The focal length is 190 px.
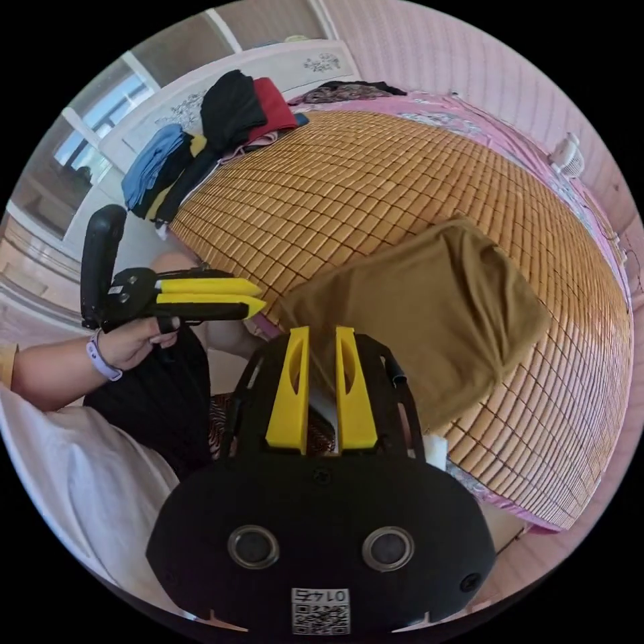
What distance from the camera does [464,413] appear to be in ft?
0.53

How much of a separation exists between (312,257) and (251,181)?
30.8 centimetres

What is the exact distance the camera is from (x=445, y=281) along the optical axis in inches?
8.06

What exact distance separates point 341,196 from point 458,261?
0.21 m

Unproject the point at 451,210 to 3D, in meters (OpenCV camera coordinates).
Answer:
(0.210, -0.191, 0.232)

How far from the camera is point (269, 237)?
27.9cm

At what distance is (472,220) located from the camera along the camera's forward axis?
0.721ft

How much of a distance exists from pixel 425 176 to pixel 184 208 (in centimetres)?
62.8

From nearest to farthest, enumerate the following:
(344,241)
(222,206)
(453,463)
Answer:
(453,463) < (344,241) < (222,206)

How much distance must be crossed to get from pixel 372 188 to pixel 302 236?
15.7 centimetres

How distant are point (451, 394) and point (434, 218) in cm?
25.1

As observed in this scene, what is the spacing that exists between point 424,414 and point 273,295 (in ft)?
0.78

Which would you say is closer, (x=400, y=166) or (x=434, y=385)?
(x=434, y=385)

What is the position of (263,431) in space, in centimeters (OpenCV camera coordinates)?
(-2.2, 3.7, 6.1)

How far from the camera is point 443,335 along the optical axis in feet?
0.62

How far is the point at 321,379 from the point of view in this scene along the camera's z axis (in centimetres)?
20.8

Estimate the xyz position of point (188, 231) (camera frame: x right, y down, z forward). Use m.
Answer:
(-0.327, -0.232, 0.353)

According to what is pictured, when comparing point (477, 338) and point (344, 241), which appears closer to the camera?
point (477, 338)

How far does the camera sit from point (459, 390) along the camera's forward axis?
17.0cm

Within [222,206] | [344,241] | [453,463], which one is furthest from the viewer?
[222,206]

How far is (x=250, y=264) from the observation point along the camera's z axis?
27.1 centimetres

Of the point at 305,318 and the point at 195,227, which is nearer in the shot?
the point at 305,318

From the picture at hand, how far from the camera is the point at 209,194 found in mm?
383
